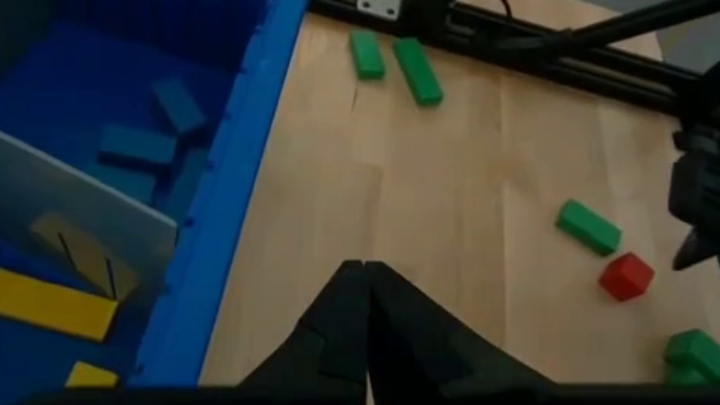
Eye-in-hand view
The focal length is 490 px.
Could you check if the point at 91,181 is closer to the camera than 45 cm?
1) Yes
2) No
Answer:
1
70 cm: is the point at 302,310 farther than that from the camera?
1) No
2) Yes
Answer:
1
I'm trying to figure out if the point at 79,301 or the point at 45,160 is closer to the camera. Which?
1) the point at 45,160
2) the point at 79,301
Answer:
1
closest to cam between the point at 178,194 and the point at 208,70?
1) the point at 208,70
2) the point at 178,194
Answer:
2
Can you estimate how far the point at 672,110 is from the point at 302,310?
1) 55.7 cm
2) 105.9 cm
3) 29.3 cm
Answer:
1
